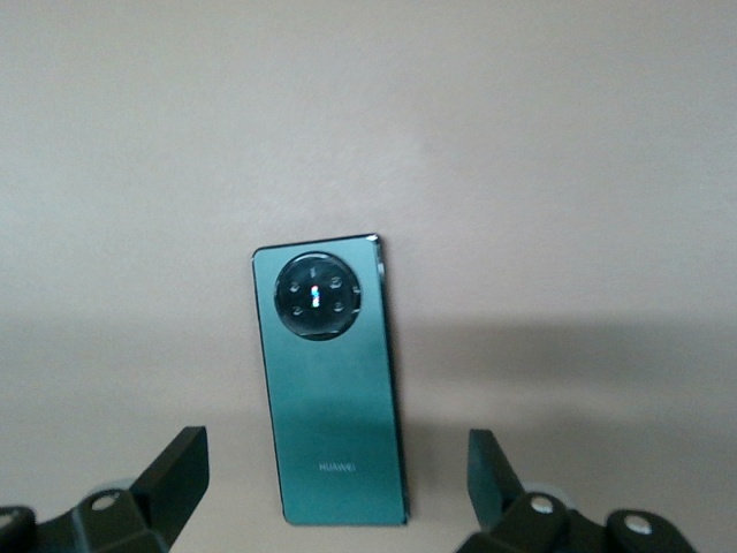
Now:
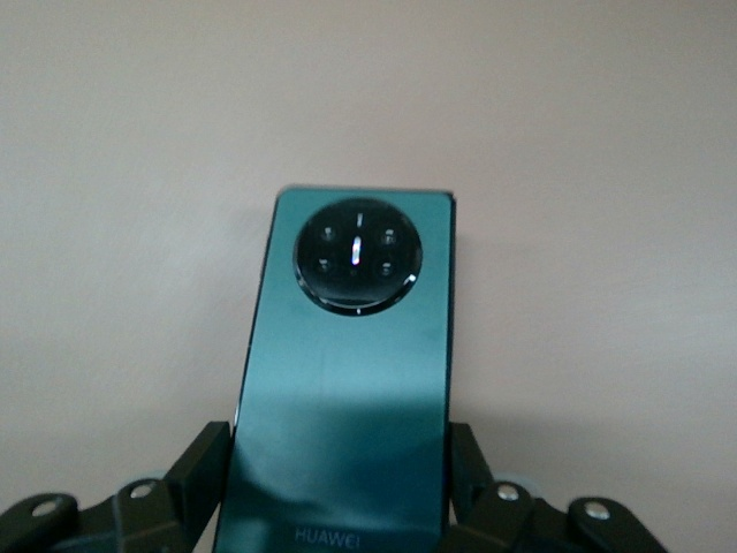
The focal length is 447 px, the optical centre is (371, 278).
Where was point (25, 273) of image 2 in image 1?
[143, 257]
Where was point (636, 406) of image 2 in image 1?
[677, 292]
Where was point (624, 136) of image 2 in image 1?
[650, 19]
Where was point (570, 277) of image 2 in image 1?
[599, 179]
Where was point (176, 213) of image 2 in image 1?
[240, 188]
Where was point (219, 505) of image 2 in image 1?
on the gripper
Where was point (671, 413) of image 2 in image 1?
[716, 294]
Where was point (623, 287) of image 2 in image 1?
[657, 180]
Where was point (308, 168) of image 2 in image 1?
[338, 126]
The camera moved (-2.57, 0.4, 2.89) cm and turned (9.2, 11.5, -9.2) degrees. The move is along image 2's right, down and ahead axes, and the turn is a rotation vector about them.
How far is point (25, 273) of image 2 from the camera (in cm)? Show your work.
Match in image 1: (143, 257)
Lens distortion: small
Corrected for the turn = (143, 257) rotated by (-9.2, -11.5, 9.2) degrees = (17, 282)
Shift in y = 282 - 273 = 9 px, too small to triangulate
Depth by eye ≈ 20.7 cm
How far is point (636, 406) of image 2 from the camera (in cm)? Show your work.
Match in image 1: (677, 292)
Lens distortion: small
Corrected for the turn = (677, 292) rotated by (-9.2, -11.5, 9.2) degrees = (555, 398)
Shift in x = 555 - 636 = -81 px
Pixels from centre = 555 - 371 = 184 px
Depth = (focal length × move right - pixels from centre × move ahead) / shift = (447 × (-2.57) - 184 × 2.89) / (-81) = (-1148.79 - 531.76) / (-81) = -1680.55 / (-81) = 20.7 cm
